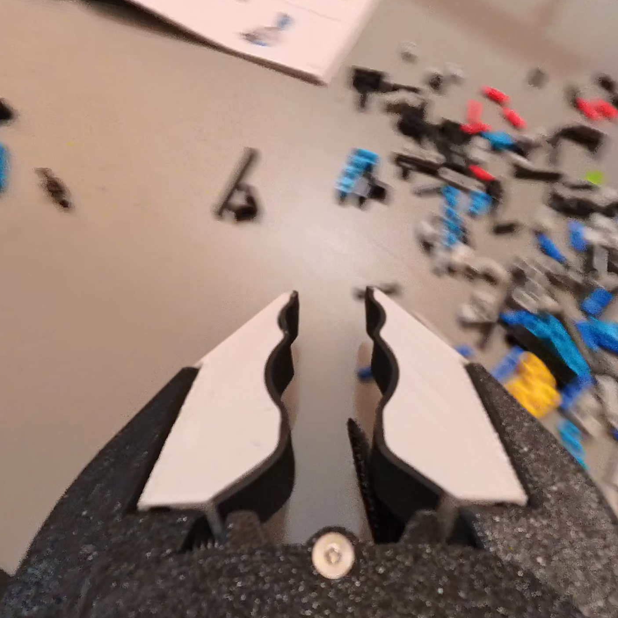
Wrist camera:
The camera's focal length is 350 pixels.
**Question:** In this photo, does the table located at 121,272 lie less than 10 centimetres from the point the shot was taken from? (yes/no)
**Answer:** no

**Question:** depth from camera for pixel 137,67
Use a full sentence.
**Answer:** Seen from the camera, pixel 137,67 lies at a depth of 0.242 metres.

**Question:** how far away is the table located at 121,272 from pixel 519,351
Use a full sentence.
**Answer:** Pixel 519,351 and the table located at 121,272 sit about 0.203 metres from each other.

